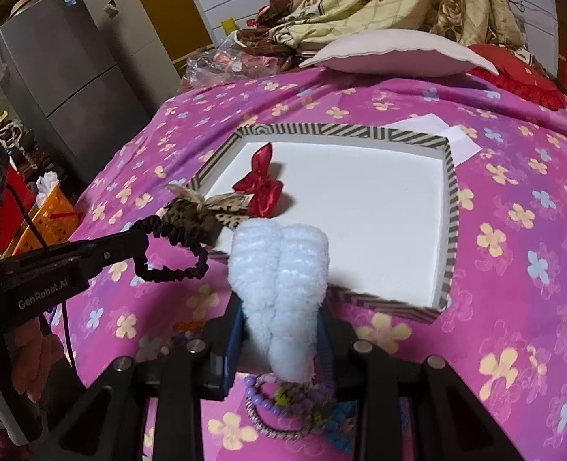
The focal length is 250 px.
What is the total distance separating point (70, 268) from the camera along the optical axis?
93mm

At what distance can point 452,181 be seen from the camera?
8.57 inches

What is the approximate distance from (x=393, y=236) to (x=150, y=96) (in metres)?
1.924

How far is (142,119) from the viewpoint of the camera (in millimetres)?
1286

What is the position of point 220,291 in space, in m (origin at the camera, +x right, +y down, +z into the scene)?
(-0.067, 0.065, 0.254)

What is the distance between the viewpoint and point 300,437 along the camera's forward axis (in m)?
0.144

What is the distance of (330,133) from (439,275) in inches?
9.61

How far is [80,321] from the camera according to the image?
280 mm

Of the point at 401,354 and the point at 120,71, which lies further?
the point at 120,71

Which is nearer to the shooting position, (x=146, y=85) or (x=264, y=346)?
(x=264, y=346)

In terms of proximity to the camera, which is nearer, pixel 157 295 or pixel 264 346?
pixel 264 346

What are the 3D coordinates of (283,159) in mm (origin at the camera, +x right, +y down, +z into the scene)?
(1, -106, 361)

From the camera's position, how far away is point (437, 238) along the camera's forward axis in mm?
218

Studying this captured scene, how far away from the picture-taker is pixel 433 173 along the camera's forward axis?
0.268 m

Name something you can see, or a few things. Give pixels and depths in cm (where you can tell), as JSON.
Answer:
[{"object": "grey fridge", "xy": [68, 67]}, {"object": "fluffy pale-blue scrunchie", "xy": [282, 282], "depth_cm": 10.7}]

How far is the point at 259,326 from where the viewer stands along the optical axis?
101mm

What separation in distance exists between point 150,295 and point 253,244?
0.236 m

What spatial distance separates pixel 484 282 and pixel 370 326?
124 millimetres
